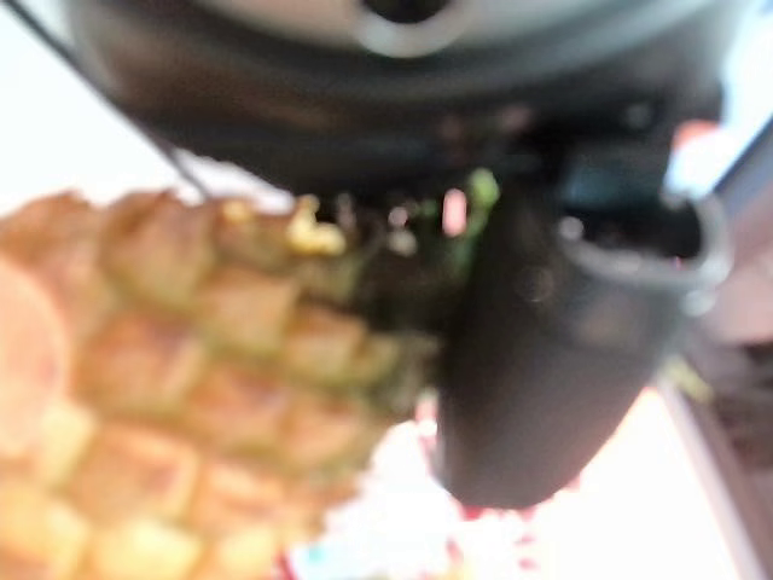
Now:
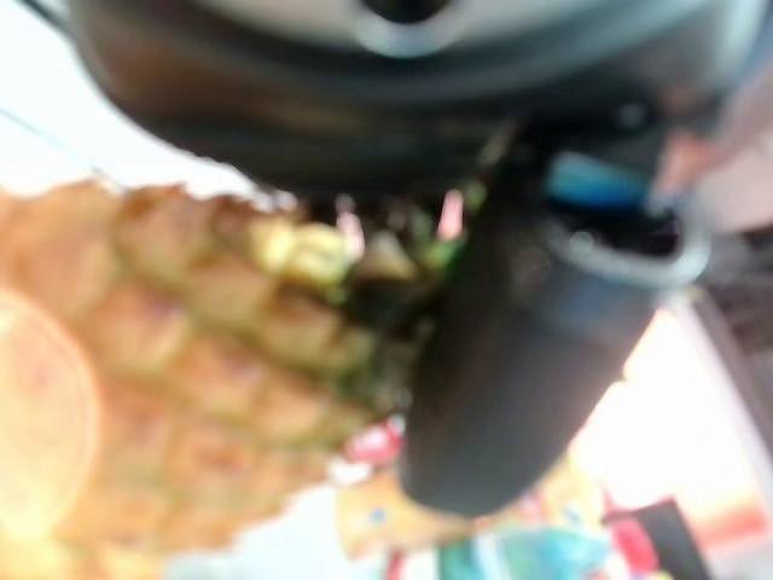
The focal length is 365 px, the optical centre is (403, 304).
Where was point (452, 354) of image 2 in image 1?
on the gripper
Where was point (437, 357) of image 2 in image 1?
on the gripper
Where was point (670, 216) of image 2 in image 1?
on the gripper
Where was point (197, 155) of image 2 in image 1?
on the gripper
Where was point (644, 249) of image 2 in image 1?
on the gripper
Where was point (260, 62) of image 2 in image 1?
on the gripper
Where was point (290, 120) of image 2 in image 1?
on the gripper
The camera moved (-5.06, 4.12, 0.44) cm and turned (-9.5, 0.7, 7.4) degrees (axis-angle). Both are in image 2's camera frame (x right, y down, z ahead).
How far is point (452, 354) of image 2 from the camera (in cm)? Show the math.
Same point in image 1: it moves with the camera, so can't triangulate
Depth ~ 5.7 cm
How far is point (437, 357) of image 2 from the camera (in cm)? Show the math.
Same point in image 1: it moves with the camera, so can't triangulate
Depth ~ 6.2 cm
